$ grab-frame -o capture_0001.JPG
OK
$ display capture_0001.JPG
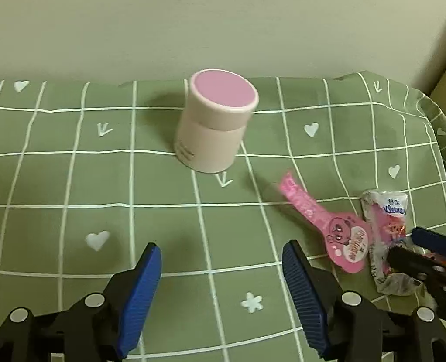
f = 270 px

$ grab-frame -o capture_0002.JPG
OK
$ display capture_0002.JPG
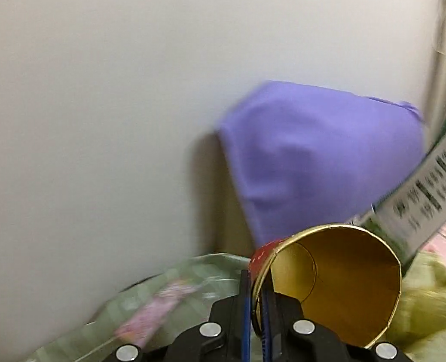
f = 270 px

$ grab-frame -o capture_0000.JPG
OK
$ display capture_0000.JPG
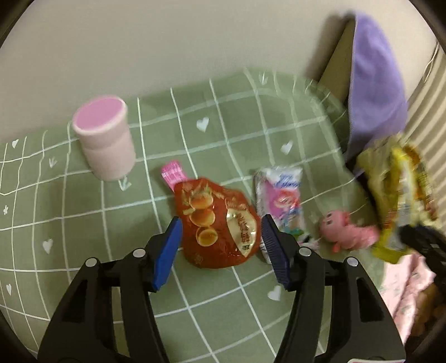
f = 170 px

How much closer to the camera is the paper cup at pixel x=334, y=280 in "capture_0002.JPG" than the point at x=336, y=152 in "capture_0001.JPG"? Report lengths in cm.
12.2 cm

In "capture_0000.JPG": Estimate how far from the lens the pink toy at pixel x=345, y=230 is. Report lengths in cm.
14.0 cm

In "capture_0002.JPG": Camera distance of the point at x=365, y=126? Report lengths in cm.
45.2 cm

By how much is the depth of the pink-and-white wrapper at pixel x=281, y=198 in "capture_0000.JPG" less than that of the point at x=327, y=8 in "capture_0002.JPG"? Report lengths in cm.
22.2 cm

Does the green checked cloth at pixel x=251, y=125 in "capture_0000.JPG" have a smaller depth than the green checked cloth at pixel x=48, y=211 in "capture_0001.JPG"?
no

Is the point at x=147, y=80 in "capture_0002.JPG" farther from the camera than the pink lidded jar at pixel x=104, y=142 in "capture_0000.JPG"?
yes

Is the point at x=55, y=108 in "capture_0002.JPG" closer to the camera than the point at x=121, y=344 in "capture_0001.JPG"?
no

